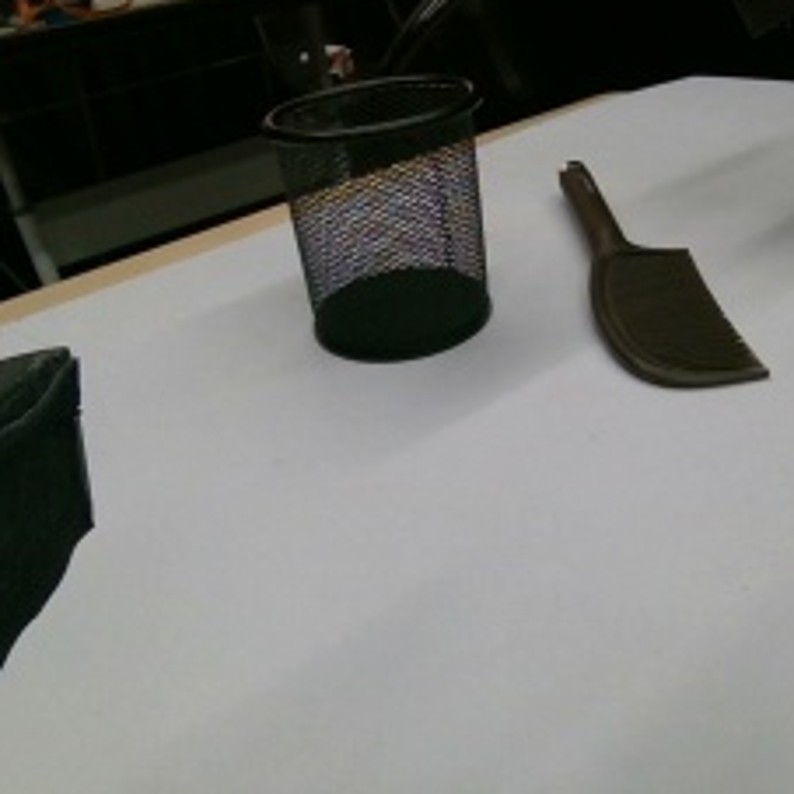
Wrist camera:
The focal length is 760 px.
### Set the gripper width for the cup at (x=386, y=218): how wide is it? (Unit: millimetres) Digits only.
77

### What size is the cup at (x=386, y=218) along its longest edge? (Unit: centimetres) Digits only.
12.3

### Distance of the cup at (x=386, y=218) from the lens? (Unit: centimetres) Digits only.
29.8

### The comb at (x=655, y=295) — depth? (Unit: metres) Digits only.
0.330

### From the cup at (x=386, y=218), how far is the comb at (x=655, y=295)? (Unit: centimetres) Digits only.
12.4

